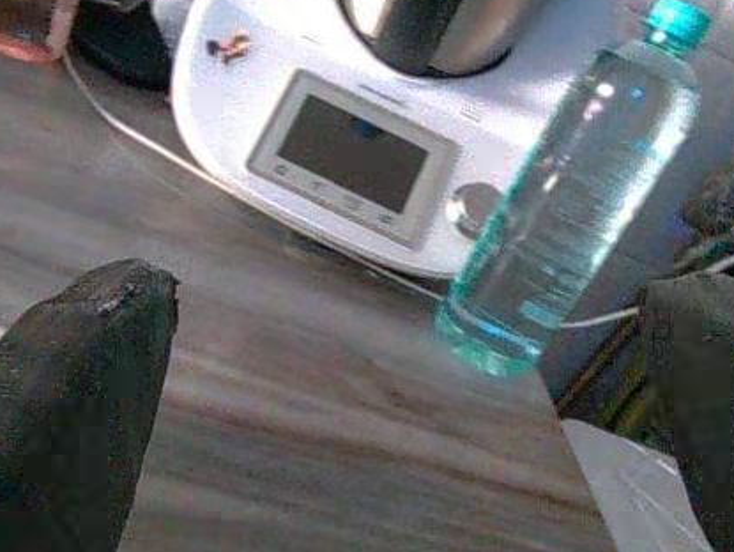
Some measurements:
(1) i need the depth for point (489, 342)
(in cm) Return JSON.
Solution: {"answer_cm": 43.0}
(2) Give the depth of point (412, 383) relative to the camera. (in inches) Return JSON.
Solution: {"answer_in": 15.1}
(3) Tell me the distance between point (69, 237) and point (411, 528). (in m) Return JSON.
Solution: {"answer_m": 0.211}
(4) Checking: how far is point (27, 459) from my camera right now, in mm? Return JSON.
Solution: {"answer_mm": 61}
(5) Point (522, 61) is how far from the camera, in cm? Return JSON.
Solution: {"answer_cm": 53.0}
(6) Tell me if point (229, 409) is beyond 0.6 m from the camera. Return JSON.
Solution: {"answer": false}
